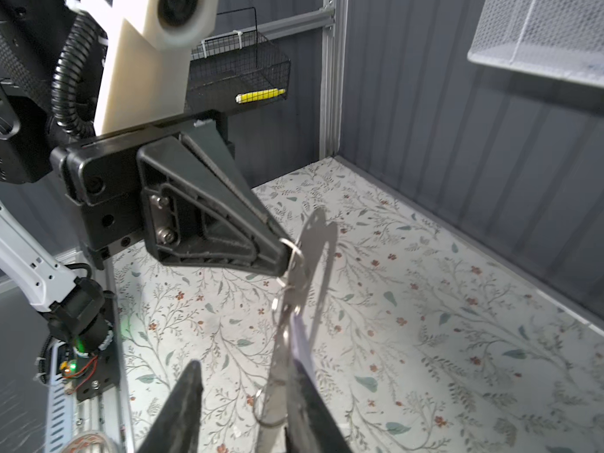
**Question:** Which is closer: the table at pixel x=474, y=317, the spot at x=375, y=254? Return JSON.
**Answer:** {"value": "table at pixel x=474, y=317"}

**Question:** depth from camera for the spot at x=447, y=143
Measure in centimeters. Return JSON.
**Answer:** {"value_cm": 68.8}

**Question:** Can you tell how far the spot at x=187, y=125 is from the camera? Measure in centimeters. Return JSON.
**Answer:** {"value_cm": 14.3}

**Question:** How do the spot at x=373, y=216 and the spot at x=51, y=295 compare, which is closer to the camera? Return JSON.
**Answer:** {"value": "spot at x=51, y=295"}

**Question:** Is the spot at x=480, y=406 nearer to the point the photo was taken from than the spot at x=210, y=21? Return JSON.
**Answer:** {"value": false}

